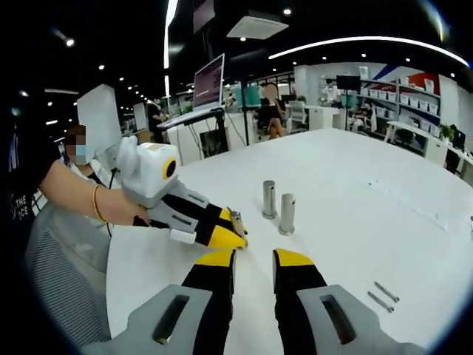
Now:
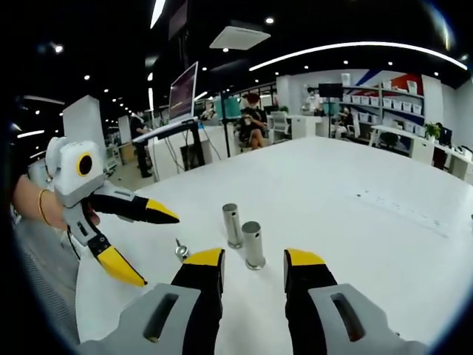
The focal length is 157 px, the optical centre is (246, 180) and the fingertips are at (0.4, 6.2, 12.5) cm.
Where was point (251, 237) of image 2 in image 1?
[288, 204]
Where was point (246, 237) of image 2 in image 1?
[283, 205]
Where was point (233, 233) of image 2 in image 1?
[268, 205]
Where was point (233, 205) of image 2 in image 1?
[271, 182]
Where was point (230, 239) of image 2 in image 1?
[265, 210]
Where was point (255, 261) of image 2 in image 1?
[287, 227]
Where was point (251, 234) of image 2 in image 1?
[289, 202]
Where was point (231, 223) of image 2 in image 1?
[269, 196]
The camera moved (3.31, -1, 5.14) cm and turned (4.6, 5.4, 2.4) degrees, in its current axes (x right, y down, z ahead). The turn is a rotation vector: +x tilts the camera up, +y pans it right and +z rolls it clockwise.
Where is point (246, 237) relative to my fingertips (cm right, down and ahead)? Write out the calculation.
In image 1: (283, 205)
Lens distortion: too large to triangulate
Depth ≈ 14.9 cm
Right of the camera ≈ 0.0 cm
Down from the camera ≈ 5.6 cm
Offset = (right, down, depth) - fingertips = (0.0, 5.6, 14.9) - (0.4, 6.2, 12.5) = (-0.4, -0.6, 2.4) cm
Would closing now pinch that exact spot? no
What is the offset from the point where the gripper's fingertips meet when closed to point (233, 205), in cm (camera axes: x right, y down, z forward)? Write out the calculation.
In image 1: (271, 182)
Lens distortion: small
Without the rotation = (271, 182) rotated by (-4.6, -5.4, -2.4) degrees = (256, 194)
Shift in x = 256 - 233 = 23 px
Pixels from centre = 256 - 246 = 10 px
Depth = (focal length × move right - pixels from centre × move ahead) / shift = (157 × 3.31 - 10 × 5.14) / 23 = (519.67 - 51.4) / 23 = 468.27 / 23 = 20.4 cm
Right of the camera ≈ -1.7 cm
Down from the camera ≈ 3.4 cm
Offset = (right, down, depth) - fingertips = (-1.7, 3.4, 20.4) - (0.4, 6.2, 12.5) = (-2.1, -2.8, 7.9) cm
Would closing now pinch that exact spot? no
